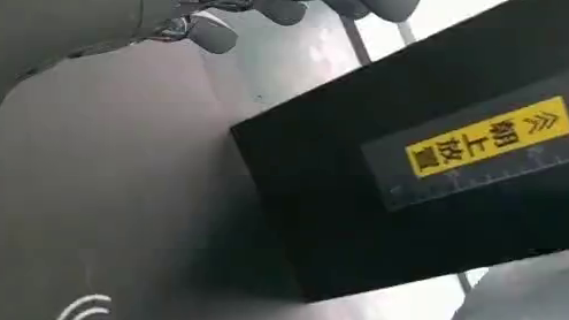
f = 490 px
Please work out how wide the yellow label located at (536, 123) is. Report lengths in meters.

0.021 meters or so.

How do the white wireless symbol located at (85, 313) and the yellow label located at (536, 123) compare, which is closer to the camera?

Closer: the white wireless symbol

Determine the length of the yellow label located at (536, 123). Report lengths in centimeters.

About 9.1 centimeters, I think.

